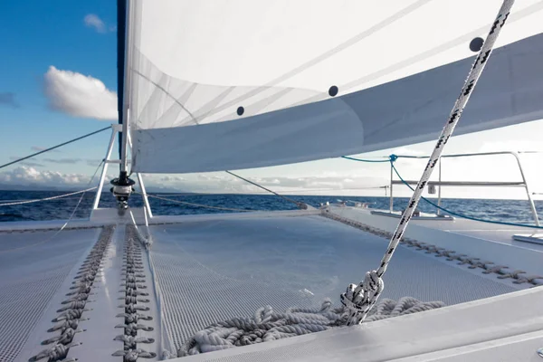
The white rope at pixel <290, 324> sits 1.48 m from the camera.
The overall length of the white rope at pixel <290, 324> works out to 0.90 m.
